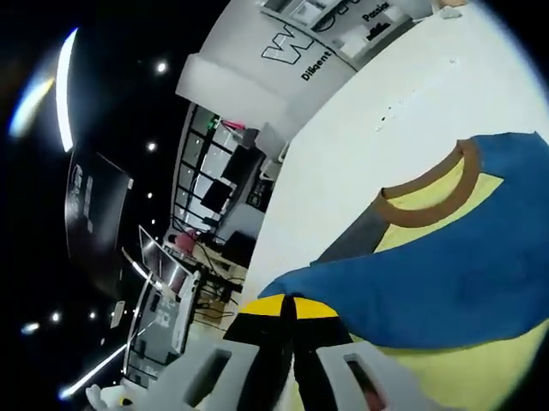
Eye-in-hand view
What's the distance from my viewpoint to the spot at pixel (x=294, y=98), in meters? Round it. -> 2.08
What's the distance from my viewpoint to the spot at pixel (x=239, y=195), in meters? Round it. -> 2.14
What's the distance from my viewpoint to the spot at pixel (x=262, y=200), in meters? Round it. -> 2.15
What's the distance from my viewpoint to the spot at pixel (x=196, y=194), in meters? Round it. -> 4.40
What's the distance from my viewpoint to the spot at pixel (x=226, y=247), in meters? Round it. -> 2.41
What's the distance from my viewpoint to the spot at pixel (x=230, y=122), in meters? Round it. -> 2.20
